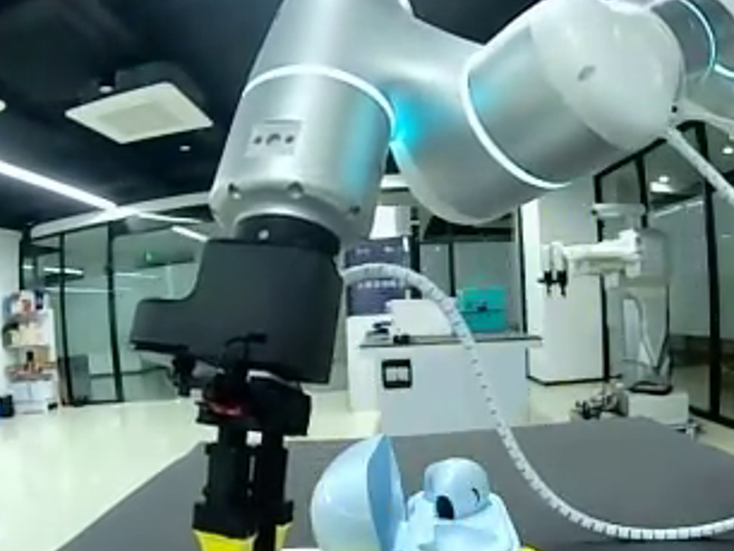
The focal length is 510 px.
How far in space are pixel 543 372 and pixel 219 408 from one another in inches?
172.06

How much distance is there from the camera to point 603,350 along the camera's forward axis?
4131mm

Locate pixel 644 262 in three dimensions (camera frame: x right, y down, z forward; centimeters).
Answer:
(172.2, -13.3, 285.0)

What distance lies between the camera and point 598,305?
4.181 meters

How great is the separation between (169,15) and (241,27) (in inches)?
19.50

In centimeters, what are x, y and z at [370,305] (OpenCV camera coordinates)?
(3.1, 25.5, 434.3)

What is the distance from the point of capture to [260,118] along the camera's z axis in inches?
10.47

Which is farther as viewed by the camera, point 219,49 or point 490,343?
point 219,49

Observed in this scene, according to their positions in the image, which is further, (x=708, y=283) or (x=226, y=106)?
(x=226, y=106)

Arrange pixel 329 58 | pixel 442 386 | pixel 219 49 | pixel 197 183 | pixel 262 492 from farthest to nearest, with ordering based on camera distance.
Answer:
pixel 197 183 → pixel 219 49 → pixel 442 386 → pixel 329 58 → pixel 262 492

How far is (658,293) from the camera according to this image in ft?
9.148

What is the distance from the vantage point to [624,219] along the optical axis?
12.264 ft

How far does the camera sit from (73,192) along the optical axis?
16.058ft

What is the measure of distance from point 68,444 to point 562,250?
404.2 cm

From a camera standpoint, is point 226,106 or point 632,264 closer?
point 632,264

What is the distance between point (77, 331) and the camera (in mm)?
5232

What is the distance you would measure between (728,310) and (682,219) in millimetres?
915

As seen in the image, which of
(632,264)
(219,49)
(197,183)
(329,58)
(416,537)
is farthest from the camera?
(197,183)

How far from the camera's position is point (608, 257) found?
9.517 ft

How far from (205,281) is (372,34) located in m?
0.171

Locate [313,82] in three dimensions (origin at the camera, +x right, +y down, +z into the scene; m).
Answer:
(-0.033, -0.106, 0.264)

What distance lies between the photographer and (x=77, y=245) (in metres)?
5.396

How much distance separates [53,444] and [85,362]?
1.869 metres
